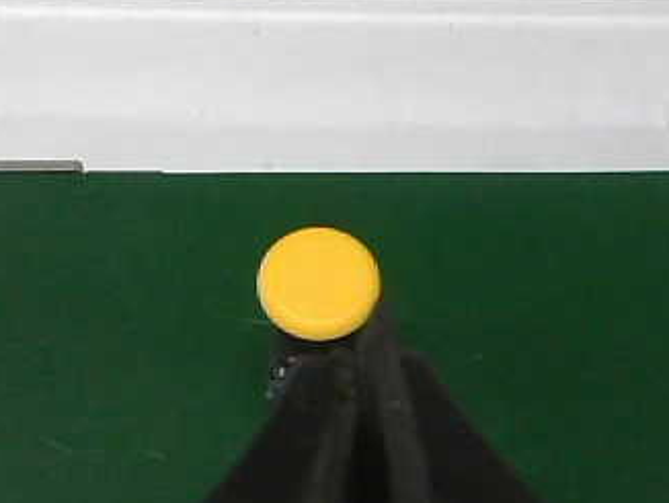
Width-wise, the yellow button at column 317, row 282 comes in at 4 cm.
